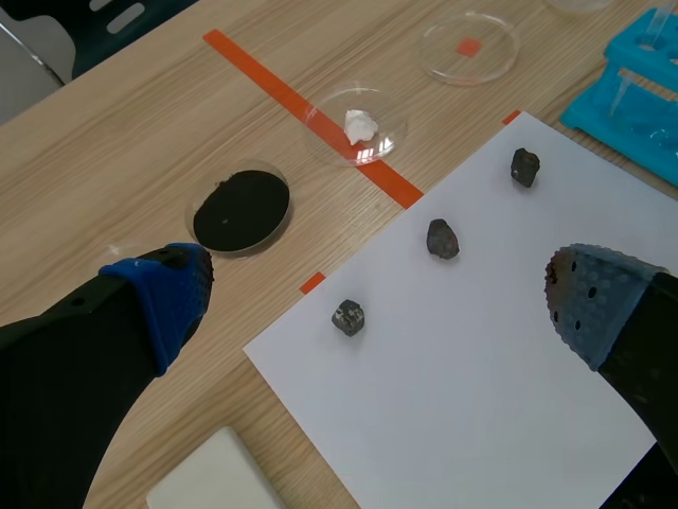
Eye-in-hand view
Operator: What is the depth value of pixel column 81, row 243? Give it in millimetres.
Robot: 354mm.
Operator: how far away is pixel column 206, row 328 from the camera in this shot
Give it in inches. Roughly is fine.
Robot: 12in.
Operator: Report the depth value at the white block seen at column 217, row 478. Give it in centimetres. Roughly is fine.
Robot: 24cm.
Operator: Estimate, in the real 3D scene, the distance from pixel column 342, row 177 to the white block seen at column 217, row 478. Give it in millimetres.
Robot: 234mm.
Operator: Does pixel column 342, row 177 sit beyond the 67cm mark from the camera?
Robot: Nope.
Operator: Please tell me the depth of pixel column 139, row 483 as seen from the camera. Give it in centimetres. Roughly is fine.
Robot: 26cm.
